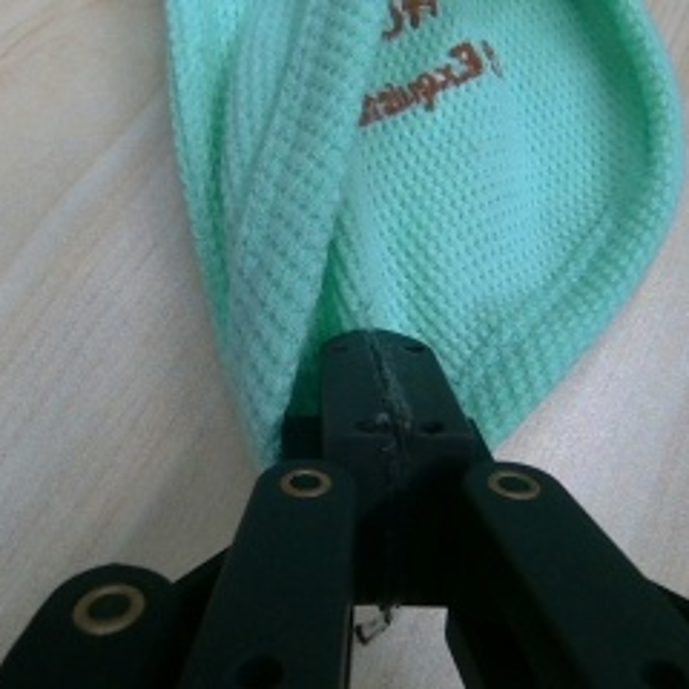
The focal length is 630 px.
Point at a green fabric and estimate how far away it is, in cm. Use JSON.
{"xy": [432, 144], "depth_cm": 11.1}
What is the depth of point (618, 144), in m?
0.12
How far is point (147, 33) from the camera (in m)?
0.13
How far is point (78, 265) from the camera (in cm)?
11.5
